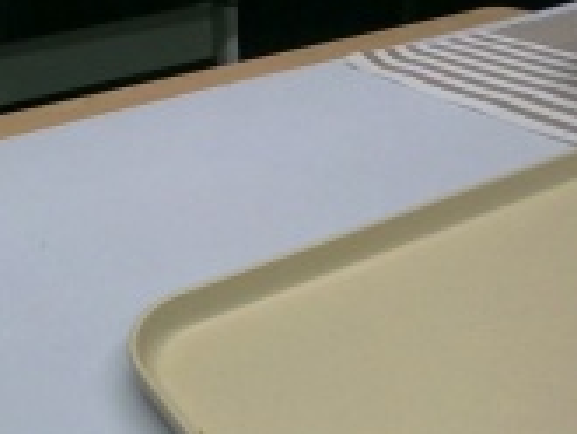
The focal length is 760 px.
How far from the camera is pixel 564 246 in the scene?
0.354 m

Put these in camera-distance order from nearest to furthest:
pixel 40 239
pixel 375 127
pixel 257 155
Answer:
pixel 40 239, pixel 257 155, pixel 375 127

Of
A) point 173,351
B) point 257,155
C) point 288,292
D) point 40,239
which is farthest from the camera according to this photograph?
point 257,155

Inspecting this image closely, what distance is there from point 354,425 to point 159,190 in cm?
19.5

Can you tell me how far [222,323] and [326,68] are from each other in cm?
34.1

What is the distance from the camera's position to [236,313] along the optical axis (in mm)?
306

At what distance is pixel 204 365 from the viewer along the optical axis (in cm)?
27.9

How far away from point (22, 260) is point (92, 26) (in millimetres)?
1545

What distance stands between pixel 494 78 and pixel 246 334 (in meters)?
0.344

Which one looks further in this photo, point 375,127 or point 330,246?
point 375,127

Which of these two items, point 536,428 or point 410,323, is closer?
point 536,428

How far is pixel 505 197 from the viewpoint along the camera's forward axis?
0.388m

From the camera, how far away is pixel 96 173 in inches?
16.73

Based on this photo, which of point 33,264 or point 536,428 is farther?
point 33,264

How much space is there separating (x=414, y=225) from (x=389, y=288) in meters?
0.045

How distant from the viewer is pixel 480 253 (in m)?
0.347

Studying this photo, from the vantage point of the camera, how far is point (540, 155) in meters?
0.445

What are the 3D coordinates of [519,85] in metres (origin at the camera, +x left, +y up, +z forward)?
(-0.156, 0.091, 0.547)

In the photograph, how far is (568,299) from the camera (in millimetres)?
318

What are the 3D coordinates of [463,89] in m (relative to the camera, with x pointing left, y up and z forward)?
(-0.119, 0.089, 0.544)

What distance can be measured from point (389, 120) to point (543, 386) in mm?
253

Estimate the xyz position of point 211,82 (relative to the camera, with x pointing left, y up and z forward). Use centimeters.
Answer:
(6.1, 10.5, 58.6)

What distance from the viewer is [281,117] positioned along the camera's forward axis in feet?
1.643
